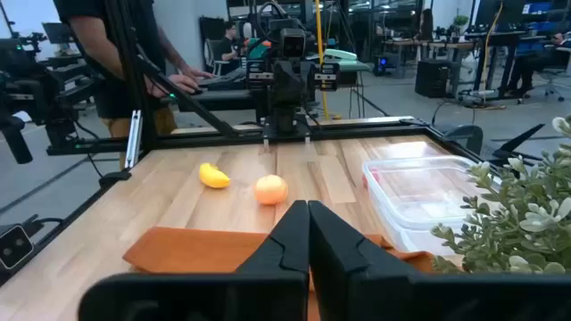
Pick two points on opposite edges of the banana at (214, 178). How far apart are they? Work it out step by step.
Actual size ≈ 6.4 cm
Edges: (200, 166), (224, 187)
Size in pixels = sqrt((224 - 200)^2 + (187 - 166)^2) = 32 px
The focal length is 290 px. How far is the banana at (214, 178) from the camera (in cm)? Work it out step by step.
Distance = focal length * actual size / size in pixels = 290 * 6.4 / 32 = 58.0 cm
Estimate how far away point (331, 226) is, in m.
0.083
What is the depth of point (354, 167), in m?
0.606
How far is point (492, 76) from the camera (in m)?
4.549
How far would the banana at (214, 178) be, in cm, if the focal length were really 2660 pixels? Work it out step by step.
Distance = focal length * actual size / size in pixels = 2660 * 6.4 / 32 = 532.0 cm
